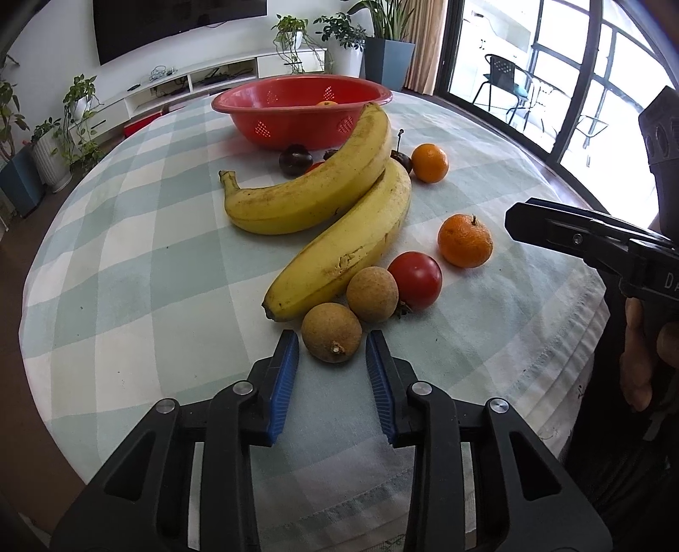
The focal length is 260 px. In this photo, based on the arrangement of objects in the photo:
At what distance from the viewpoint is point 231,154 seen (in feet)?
0.794

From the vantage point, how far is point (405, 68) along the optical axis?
67.14 inches

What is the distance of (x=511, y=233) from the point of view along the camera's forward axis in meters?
0.105

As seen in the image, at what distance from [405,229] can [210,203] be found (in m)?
0.153

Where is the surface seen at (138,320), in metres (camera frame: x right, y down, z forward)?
(-0.118, 0.030, 0.127)

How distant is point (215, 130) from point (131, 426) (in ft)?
1.107

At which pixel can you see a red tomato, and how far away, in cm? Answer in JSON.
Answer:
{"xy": [416, 280], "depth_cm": 12.7}

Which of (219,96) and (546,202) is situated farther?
(219,96)

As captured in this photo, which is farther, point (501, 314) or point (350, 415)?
point (501, 314)

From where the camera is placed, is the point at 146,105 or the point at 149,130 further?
the point at 146,105

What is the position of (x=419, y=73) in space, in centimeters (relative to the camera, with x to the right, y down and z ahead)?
(85.2, -190.0, 187.8)

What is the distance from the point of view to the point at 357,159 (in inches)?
5.76

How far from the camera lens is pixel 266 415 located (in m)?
0.069

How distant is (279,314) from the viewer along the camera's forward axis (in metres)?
0.116

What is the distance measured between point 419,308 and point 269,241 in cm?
10.3

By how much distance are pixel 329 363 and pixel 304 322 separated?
0.025 meters

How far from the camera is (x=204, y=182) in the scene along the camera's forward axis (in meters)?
0.211

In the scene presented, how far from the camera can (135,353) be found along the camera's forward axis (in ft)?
0.376
